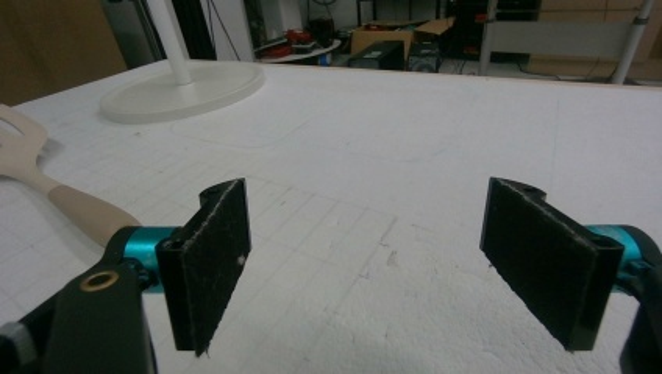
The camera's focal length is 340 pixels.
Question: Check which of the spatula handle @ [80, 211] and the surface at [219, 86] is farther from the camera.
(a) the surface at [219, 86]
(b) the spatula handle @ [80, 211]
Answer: a

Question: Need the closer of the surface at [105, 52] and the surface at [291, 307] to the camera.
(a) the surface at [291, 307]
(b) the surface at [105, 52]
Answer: a

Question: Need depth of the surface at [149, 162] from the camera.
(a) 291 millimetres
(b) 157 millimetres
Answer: a

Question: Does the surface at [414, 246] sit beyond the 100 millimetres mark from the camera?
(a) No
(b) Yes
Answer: b

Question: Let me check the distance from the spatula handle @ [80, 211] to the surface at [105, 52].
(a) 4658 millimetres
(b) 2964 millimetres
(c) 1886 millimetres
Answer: c

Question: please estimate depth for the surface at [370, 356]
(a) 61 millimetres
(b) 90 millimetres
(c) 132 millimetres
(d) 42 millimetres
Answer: c

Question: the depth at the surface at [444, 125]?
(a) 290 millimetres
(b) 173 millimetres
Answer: a

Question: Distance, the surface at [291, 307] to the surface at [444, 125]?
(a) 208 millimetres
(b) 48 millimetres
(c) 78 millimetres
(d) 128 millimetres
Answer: a

